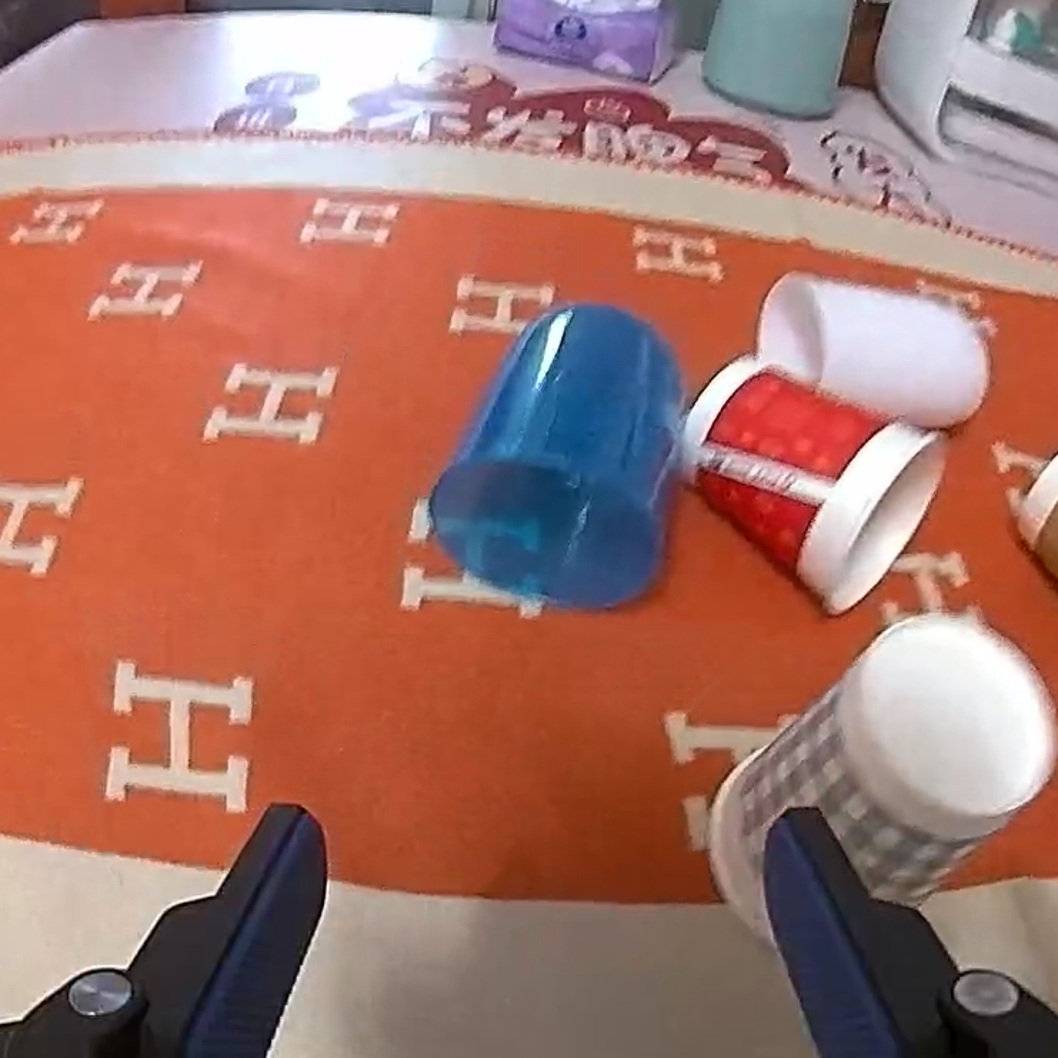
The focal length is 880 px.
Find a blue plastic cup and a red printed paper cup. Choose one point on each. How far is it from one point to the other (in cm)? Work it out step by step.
Blue plastic cup: at (551, 494), depth: about 27.7 cm
Red printed paper cup: at (828, 487), depth: about 27.9 cm
Gap in the image plane: about 9.2 cm
Depth gap = 27.9 - 27.7 = 0.2 cm
Straight-line distance = sqrt(gap in the image plane^2 + depth gap^2) = sqrt(9.2^2 + 0.2^2) = 9.2 cm
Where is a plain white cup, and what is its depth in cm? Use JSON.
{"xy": [893, 353], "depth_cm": 34.8}
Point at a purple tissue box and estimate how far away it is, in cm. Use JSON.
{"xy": [630, 43], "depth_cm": 62.0}
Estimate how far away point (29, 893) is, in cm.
21.4
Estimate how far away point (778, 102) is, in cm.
63.3
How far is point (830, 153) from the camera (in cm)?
60.7
